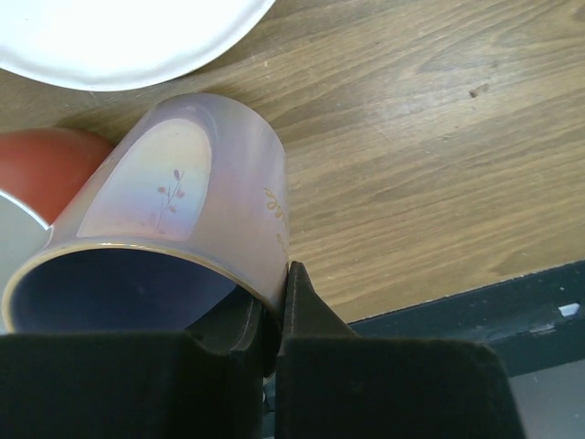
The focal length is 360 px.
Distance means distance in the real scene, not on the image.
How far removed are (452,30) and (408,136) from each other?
2.50 inches

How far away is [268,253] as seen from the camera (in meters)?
0.117

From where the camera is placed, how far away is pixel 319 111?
0.221 meters

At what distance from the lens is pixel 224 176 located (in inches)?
4.92

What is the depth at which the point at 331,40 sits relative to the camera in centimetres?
20.2

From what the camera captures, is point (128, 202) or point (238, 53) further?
point (238, 53)

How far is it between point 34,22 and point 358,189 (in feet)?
0.635

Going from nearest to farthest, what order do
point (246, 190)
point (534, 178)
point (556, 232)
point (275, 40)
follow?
point (246, 190), point (275, 40), point (534, 178), point (556, 232)

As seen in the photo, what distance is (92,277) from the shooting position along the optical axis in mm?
137

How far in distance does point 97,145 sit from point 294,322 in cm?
17.8

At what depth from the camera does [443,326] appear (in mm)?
316

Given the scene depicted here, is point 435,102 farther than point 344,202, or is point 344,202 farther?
point 344,202

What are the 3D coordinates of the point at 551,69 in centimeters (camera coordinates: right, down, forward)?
(15.6, -9.4, 21.6)

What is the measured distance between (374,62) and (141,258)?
0.546ft

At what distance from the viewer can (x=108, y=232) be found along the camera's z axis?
0.095m

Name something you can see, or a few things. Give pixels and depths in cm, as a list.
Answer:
- orange mug (45, 169): 15.4 cm

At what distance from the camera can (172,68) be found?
0.158 metres

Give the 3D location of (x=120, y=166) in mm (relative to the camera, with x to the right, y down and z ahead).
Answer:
(-60, -19, 121)
